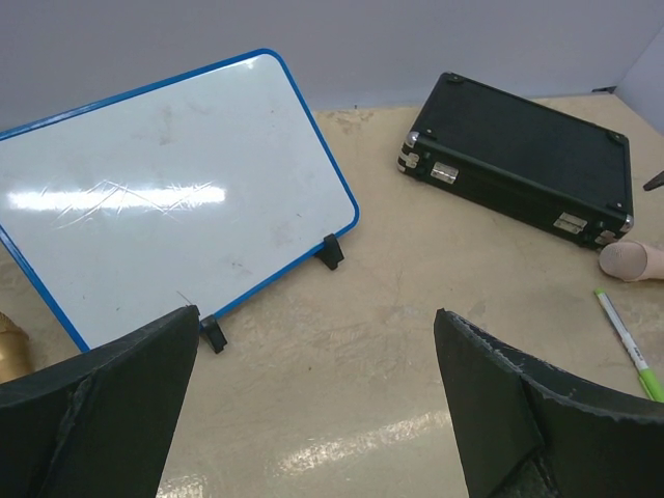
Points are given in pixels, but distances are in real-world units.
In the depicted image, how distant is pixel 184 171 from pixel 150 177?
0.029 meters

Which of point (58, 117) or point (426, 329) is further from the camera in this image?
point (426, 329)

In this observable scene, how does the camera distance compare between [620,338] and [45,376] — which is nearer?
[45,376]

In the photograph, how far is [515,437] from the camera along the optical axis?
0.282 ft

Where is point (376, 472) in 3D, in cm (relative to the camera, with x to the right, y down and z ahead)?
(3.1, 18.4, 33.6)

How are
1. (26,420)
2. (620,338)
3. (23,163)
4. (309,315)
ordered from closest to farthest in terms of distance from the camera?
(26,420), (23,163), (309,315), (620,338)

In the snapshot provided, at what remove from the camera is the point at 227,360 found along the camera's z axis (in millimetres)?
374

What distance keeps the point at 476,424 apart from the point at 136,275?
31.5 centimetres

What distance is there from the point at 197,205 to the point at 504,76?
622mm

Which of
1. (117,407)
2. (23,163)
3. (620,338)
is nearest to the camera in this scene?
(117,407)

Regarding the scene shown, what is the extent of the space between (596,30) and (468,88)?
0.312 metres

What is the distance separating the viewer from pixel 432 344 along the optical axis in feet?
1.357

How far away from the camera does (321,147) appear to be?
17.45 inches

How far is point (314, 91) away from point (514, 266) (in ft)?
1.294

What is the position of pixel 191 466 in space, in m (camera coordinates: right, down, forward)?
(-0.117, 0.171, 0.319)

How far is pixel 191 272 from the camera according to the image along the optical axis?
36.5cm

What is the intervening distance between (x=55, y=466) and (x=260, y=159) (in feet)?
1.187

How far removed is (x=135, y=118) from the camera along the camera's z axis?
0.352 metres

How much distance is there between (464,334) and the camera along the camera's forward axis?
11.9 centimetres

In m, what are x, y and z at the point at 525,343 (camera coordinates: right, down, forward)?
(0.200, 0.098, 0.430)

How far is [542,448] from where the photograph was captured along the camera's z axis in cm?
7.6

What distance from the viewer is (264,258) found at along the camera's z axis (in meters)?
0.400

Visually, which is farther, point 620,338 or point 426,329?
point 620,338
